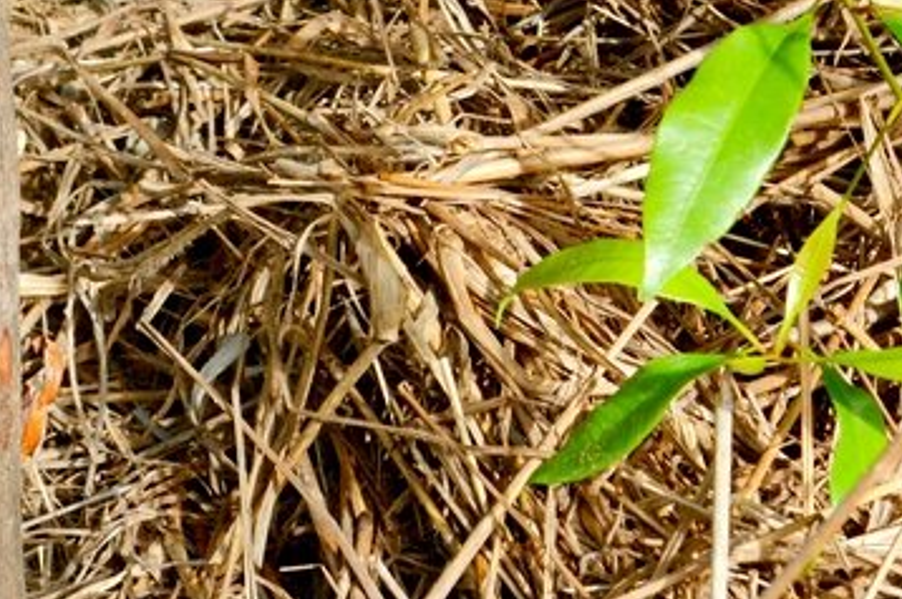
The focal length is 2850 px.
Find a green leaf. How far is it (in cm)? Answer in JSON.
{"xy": [721, 142], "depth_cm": 98.3}
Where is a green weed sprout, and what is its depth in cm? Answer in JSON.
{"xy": [764, 109], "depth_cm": 99.7}
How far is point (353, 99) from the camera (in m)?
1.285
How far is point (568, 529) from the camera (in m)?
1.157
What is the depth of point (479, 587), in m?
1.145
